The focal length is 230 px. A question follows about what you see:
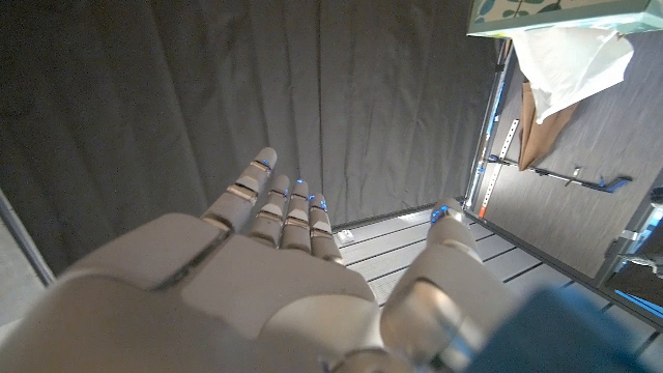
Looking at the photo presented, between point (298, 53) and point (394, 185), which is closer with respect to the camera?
point (298, 53)

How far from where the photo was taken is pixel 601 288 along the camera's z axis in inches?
63.88

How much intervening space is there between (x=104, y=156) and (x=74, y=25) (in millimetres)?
249

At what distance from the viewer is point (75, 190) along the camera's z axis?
0.559 metres

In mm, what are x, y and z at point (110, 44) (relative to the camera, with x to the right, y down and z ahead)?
(-479, -297, 494)

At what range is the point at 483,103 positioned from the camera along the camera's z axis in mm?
984

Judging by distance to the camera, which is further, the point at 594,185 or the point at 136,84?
the point at 594,185

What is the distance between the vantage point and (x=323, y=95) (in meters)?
0.714

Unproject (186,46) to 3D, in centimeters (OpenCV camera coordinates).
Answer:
(-34.8, -32.3, 54.4)

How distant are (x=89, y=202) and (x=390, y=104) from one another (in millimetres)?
896

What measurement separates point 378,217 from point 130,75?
2.846 feet

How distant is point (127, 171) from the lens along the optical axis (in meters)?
0.587

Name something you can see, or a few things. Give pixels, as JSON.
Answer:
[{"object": "tissue", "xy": [570, 62]}]

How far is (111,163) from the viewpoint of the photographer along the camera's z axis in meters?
0.568

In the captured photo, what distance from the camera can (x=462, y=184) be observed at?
1.128 meters

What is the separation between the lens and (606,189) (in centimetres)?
149.0

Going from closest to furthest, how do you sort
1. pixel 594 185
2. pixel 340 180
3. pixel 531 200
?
pixel 340 180 → pixel 594 185 → pixel 531 200

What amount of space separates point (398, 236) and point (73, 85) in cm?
205.1
